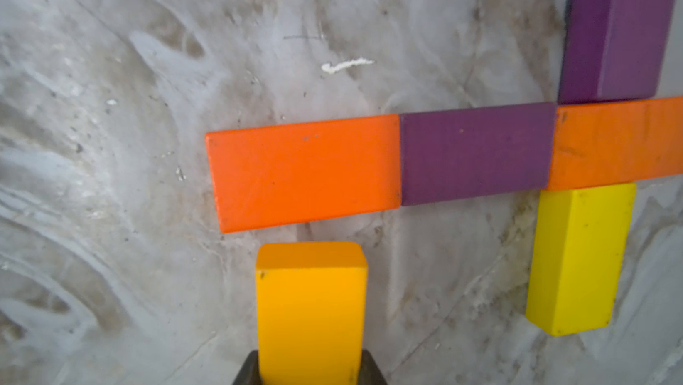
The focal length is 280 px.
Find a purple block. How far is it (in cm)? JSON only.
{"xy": [620, 27], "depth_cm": 9.4}
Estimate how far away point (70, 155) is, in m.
0.088
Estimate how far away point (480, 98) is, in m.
0.107
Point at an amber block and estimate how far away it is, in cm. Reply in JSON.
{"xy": [310, 304], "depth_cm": 7.4}
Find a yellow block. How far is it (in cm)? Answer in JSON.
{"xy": [582, 256], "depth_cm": 11.3}
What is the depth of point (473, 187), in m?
0.098
